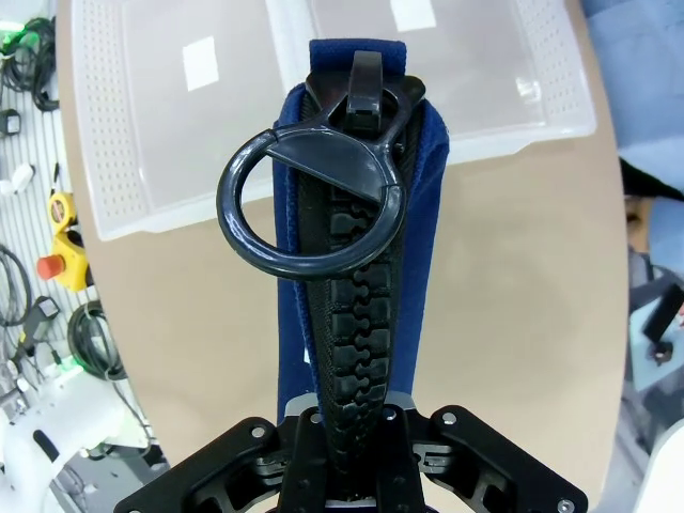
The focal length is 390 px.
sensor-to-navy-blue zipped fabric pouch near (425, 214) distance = 4.7 inches
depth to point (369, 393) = 3.5 inches
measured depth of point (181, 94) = 13.6 inches
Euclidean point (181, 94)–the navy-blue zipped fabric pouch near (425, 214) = 13.2 inches
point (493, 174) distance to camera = 12.7 inches
